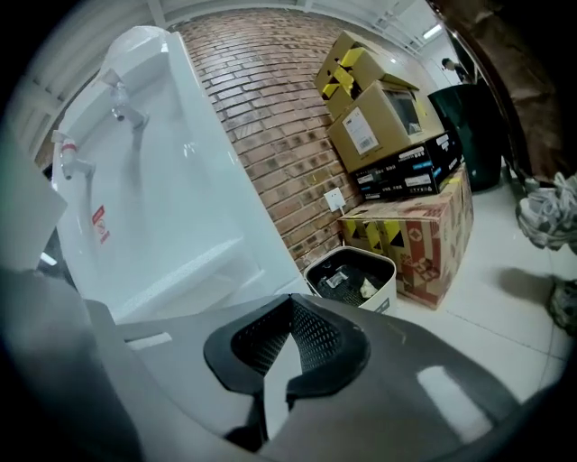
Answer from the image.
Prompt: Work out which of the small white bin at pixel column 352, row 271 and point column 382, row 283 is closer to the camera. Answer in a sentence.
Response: From the camera's viewpoint, the closer of the small white bin at pixel column 352, row 271 and point column 382, row 283 is point column 382, row 283.

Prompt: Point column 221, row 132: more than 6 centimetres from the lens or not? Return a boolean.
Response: True

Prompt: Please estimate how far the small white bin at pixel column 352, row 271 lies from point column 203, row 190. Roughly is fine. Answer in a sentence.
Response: distance from the small white bin at pixel column 352, row 271 to point column 203, row 190 is roughly 49 centimetres

